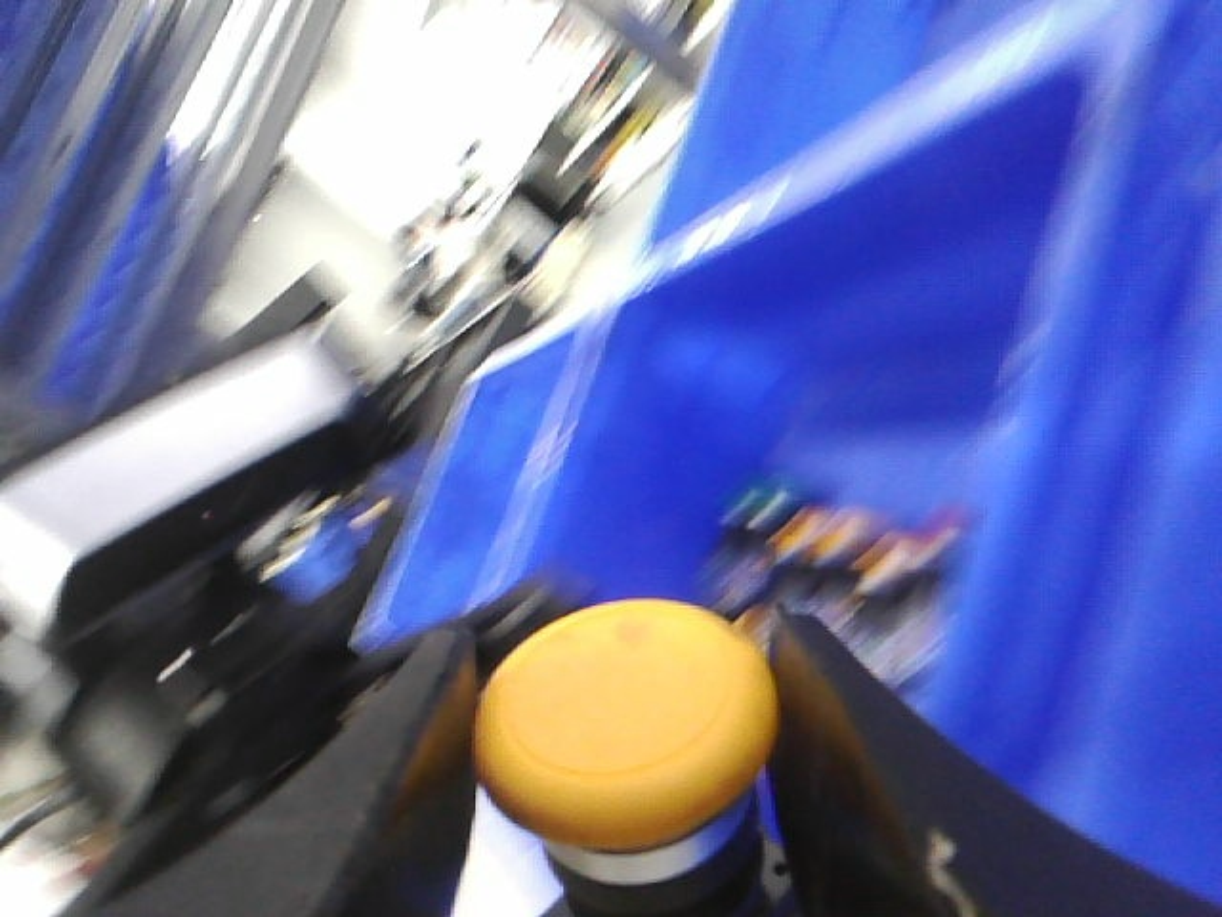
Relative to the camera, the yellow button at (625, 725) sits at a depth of 4.2 in.
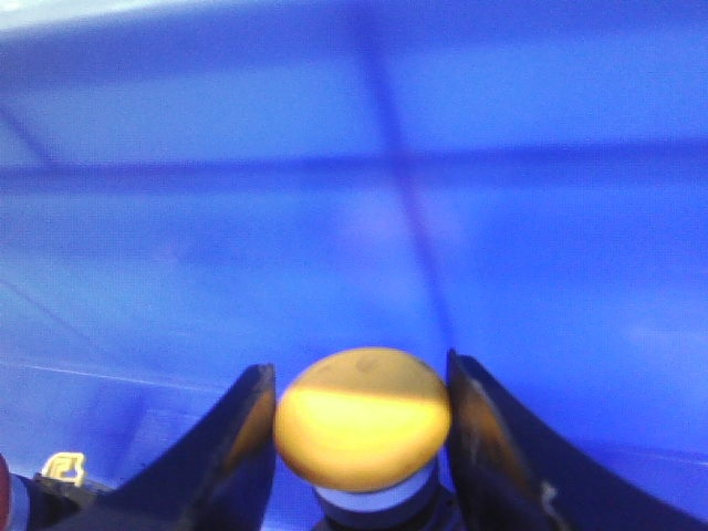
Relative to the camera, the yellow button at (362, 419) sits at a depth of 3.9 in.
